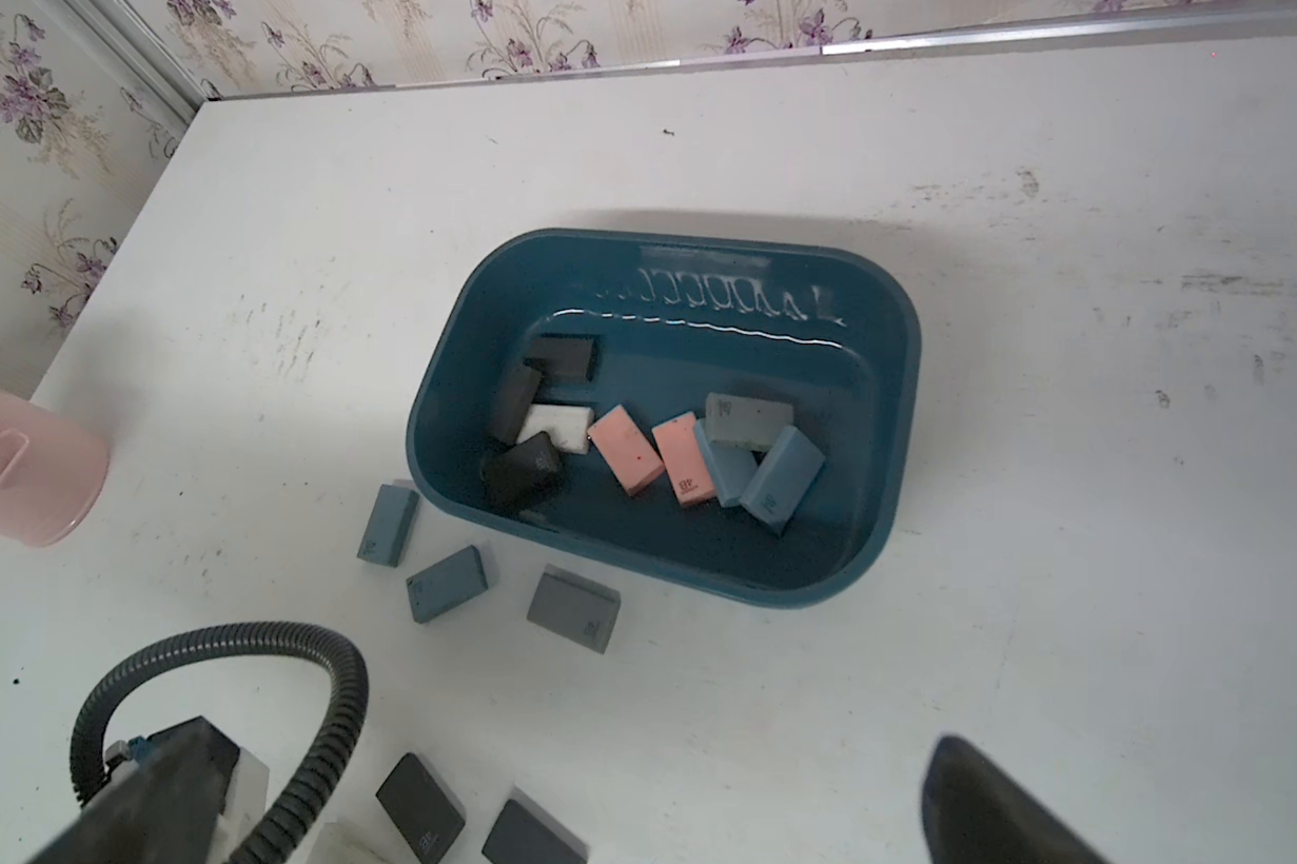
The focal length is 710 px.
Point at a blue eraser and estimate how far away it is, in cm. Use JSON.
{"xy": [790, 467], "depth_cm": 35.1}
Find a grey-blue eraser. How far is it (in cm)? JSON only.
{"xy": [446, 585], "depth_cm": 40.0}
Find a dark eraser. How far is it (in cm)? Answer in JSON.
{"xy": [417, 805], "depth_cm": 35.5}
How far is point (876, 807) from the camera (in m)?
0.297
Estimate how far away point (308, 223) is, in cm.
60.6
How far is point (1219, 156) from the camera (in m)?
0.366
